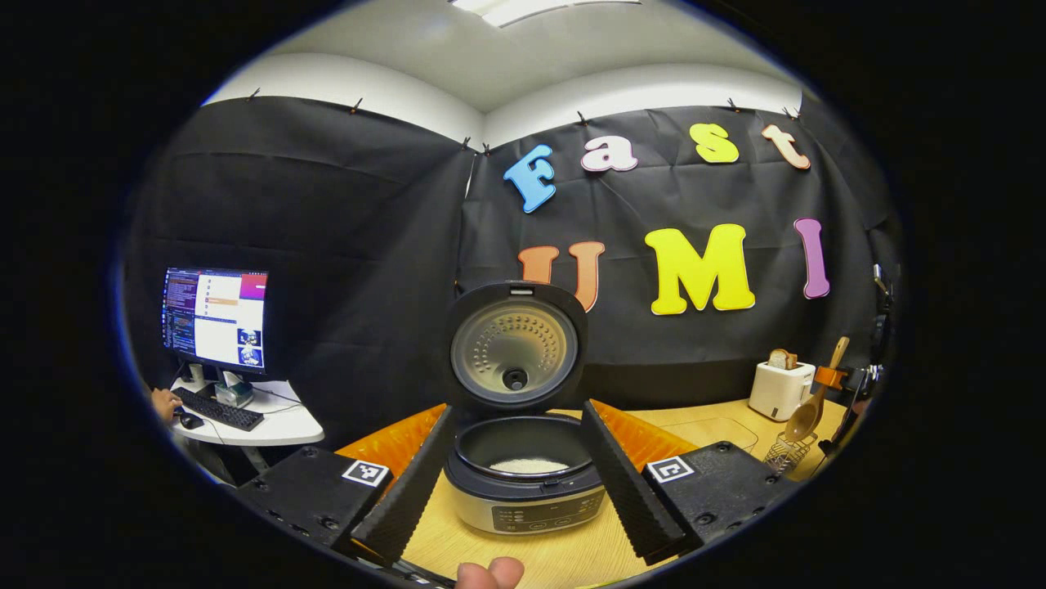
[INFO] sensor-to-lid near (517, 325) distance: 14 in
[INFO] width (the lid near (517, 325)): 8 in
